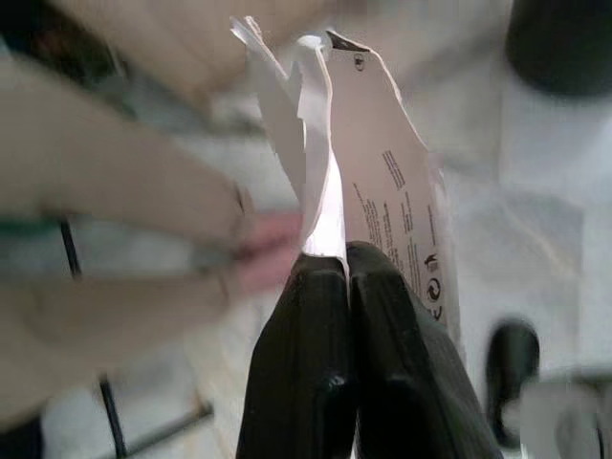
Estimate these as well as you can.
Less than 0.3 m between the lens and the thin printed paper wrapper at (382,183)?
yes
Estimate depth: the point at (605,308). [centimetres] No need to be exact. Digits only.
54
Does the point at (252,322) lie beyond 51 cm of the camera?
yes
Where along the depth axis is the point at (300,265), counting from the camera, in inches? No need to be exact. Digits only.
3
